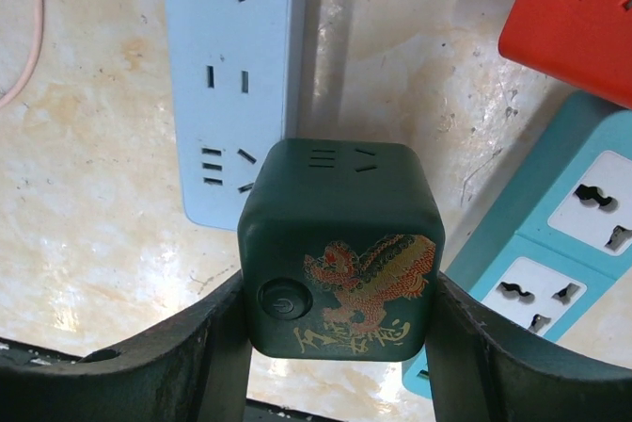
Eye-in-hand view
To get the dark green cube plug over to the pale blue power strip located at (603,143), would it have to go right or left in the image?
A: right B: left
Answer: A
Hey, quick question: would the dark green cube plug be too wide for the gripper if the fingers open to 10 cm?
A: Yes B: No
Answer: B
